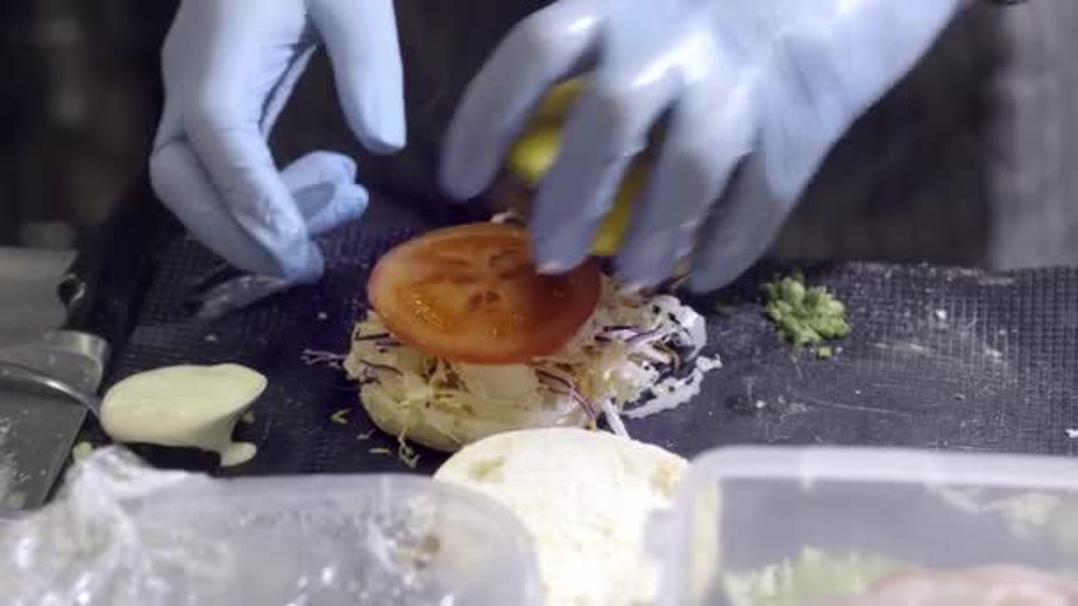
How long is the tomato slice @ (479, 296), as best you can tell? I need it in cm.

approximately 7.9 centimetres

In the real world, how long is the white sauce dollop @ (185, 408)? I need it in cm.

approximately 5.6 centimetres

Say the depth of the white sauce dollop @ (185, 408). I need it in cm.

approximately 80.2 centimetres

